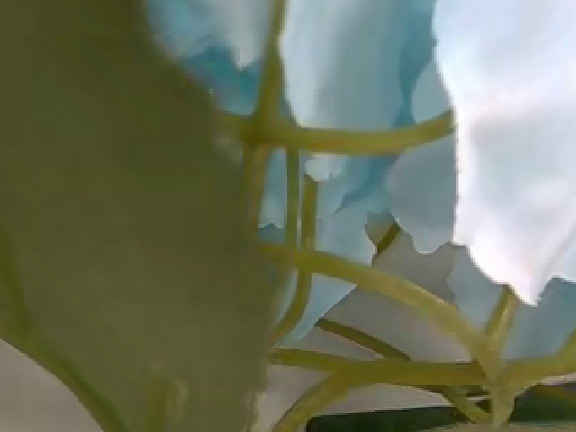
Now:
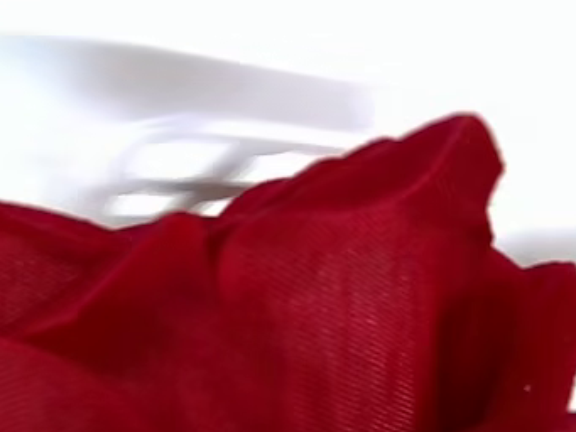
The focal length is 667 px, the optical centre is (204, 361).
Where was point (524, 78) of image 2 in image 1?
out of view
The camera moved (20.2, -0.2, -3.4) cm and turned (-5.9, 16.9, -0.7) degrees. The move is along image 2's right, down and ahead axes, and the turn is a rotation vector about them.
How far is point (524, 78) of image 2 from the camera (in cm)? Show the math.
Same point in image 1: out of view, so can't triangulate
Estimated depth ≈ 26.7 cm
